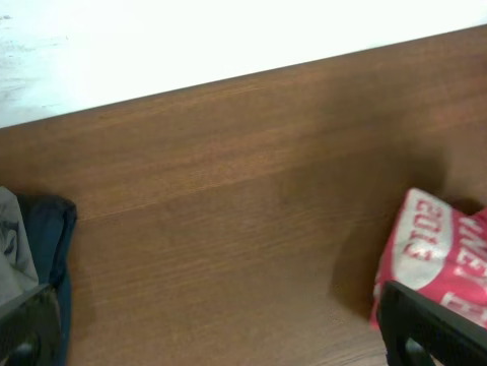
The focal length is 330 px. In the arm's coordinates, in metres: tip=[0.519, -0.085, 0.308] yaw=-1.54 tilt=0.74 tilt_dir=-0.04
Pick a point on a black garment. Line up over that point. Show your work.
Black garment: at (50, 215)
Spot straight below the gripper: (202, 284)
Error right in the picture ≈ -0.174 m
Error up in the picture ≈ 0.074 m
Picture right, in the arm's axes = (cos(yaw), sin(yaw)) = (cos(-1.54), sin(-1.54)) = (0.031, -1.000)
Picture up, in the arm's axes = (-sin(yaw), cos(yaw)) = (1.000, 0.031)
Move = error right × picture right + error up × picture up = -0.174 × (0.031, -1.000) + 0.074 × (1.000, 0.031) = (0.069, 0.176) m
New position = tip + move = (0.519, -0.085) + (0.069, 0.176) = (0.588, 0.091) m
Distance to move = √(0.069² + 0.176²) = 0.189 m
Already lined up (within 0.02 m)? 0.189 ≥ 0.02, so no
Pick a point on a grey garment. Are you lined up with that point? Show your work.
Grey garment: at (0, 279)
Spot straight below the gripper: (202, 284)
Error right in the picture ≈ -0.191 m
Error up in the picture ≈ 0.005 m
Picture right, in the arm's axes = (cos(yaw), sin(yaw)) = (cos(-1.54), sin(-1.54)) = (0.031, -1.000)
Picture up, in the arm's axes = (-sin(yaw), cos(yaw)) = (1.000, 0.031)
Move = error right × picture right + error up × picture up = -0.191 × (0.031, -1.000) + 0.005 × (1.000, 0.031) = (-0.001, 0.191) m
New position = tip + move = (0.519, -0.085) + (-0.001, 0.191) = (0.518, 0.106) m
Distance to move = √((-0.001)² + 0.191²) = 0.191 m
Lined up (within 0.02 m)? 0.191 ≥ 0.02, so no
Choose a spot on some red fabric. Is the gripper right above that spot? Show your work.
Red fabric: at (450, 249)
Spot straight below the gripper: (202, 284)
Error right in the picture ≈ 0.280 m
Error up in the picture ≈ 0.039 m
Picture right, in the arm's axes = (cos(yaw), sin(yaw)) = (cos(-1.54), sin(-1.54)) = (0.031, -1.000)
Picture up, in the arm's axes = (-sin(yaw), cos(yaw)) = (1.000, 0.031)
Move = error right × picture right + error up × picture up = 0.280 × (0.031, -1.000) + 0.039 × (1.000, 0.031) = (0.048, -0.279) m
New position = tip + move = (0.519, -0.085) + (0.048, -0.279) = (0.567, -0.364) m
Distance to move = √(0.048² + (-0.279)²) = 0.283 m
Lined up (within 0.02 m)? 0.283 ≥ 0.02, so no
